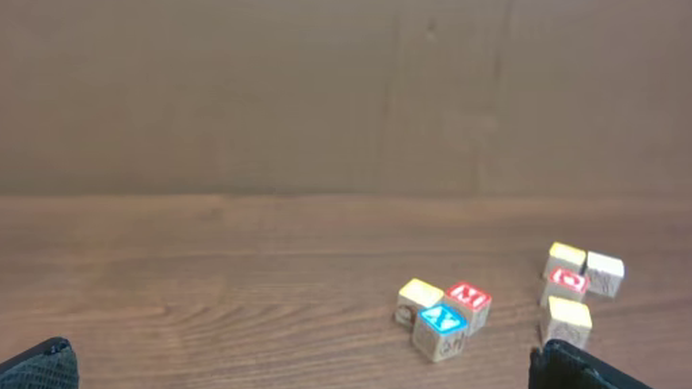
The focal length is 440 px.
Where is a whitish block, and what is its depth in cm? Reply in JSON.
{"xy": [566, 323], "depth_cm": 35.4}
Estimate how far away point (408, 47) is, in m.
0.568
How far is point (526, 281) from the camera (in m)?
0.455
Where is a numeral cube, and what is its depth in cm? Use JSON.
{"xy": [465, 299], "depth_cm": 37.6}
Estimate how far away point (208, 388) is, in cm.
32.0
